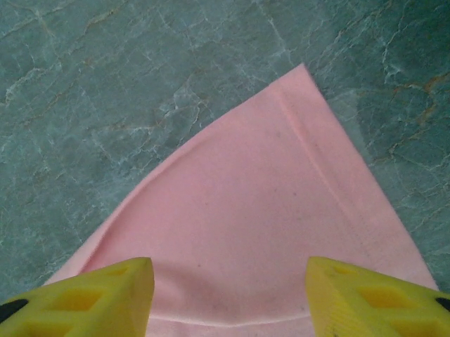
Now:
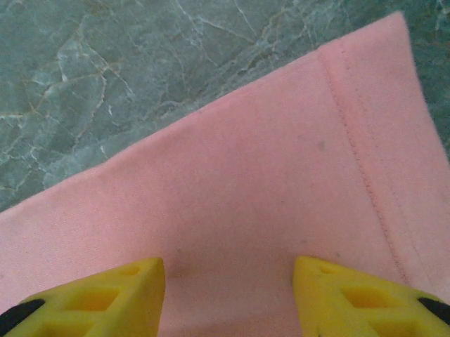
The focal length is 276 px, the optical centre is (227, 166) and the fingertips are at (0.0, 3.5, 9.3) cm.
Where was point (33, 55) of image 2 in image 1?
[161, 95]
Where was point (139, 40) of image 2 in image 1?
[219, 87]
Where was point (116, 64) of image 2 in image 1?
[205, 100]
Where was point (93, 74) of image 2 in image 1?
[192, 105]
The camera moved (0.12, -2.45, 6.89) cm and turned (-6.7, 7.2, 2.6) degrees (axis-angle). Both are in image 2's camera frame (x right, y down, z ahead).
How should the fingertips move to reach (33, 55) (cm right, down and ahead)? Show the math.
Match in image 1: (161, 95)
Lens distortion: small
Without the rotation = (161, 95) rotated by (6.7, -7.2, -2.6) degrees = (115, 60)
Parallax in x = 115 - 33 = 82 px
Pixels from centre = 115 - 227 = -112 px
Depth = (focal length * move right - pixels from centre * move ahead) / parallax = (276 * 0.12 - (-112) * 6.89) / 82 = (33.12 - (-771.68)) / 82 = 804.8 / 82 = 9.8 cm
Right of the camera = (x - centre x) * depth / focal length = (33 - 227) * 9.8 / 276 = -6.9 cm
Down from the camera = (y - centre y) * depth / focal length = (55 - 166) * 9.8 / 276 = -3.9 cm
Offset = (right, down, depth) - fingertips = (-6.9, -3.9, 9.8) - (0.0, 3.5, 9.3) = (-6.9, -7.4, 0.5) cm
Between the fingers? no
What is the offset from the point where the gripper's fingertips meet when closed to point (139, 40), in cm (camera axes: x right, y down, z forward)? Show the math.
Match in image 1: (219, 87)
Lens distortion: small
Without the rotation = (219, 87) rotated by (6.7, -7.2, -2.6) degrees = (178, 51)
Parallax in x = 178 - 139 = 39 px
Pixels from centre = 178 - 227 = -49 px
Depth = (focal length * move right - pixels from centre * move ahead) / parallax = (276 * 0.12 - (-49) * 6.89) / 39 = (33.12 - (-337.61)) / 39 = 370.73 / 39 = 9.5 cm
Right of the camera = (x - centre x) * depth / focal length = (139 - 227) * 9.5 / 276 = -3.0 cm
Down from the camera = (y - centre y) * depth / focal length = (40 - 166) * 9.5 / 276 = -4.3 cm
Offset = (right, down, depth) - fingertips = (-3.0, -4.3, 9.5) - (0.0, 3.5, 9.3) = (-3.0, -7.8, 0.2) cm
Between the fingers? no
